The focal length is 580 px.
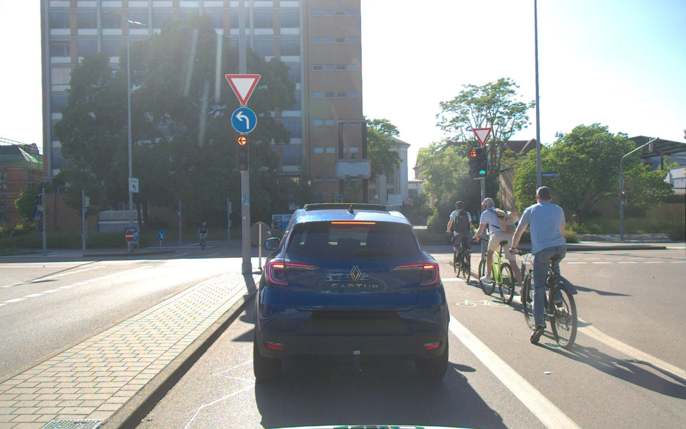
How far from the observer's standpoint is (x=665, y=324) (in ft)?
26.8

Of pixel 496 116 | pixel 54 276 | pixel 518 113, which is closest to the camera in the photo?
pixel 54 276

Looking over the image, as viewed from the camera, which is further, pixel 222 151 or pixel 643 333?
pixel 222 151

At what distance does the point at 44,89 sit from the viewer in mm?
77621

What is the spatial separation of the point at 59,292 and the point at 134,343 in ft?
23.6

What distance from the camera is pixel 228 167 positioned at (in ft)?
176

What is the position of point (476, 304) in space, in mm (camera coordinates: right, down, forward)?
(2153, 1509, 9735)

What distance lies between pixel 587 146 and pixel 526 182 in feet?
16.9

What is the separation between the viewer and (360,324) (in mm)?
4985

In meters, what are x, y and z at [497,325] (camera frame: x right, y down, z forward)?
(2.05, 1.51, 7.98)

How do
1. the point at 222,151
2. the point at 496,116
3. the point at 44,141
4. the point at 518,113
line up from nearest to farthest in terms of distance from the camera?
1. the point at 222,151
2. the point at 496,116
3. the point at 518,113
4. the point at 44,141

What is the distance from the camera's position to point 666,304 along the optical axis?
9.93 meters

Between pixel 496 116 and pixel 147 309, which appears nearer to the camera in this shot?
pixel 147 309

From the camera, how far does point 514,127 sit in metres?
69.4

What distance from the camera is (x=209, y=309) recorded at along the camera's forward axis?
8.56 metres

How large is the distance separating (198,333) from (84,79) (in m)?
49.6

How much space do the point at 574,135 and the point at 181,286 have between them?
3987 centimetres

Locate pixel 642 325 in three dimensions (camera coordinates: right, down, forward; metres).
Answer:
(4.14, 1.53, 8.12)

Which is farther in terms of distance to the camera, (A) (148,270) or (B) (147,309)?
(A) (148,270)

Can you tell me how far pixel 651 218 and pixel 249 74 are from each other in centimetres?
4171

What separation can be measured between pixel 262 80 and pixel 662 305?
31.0 ft

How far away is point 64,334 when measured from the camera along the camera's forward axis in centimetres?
756

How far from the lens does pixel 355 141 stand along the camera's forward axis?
7980 centimetres
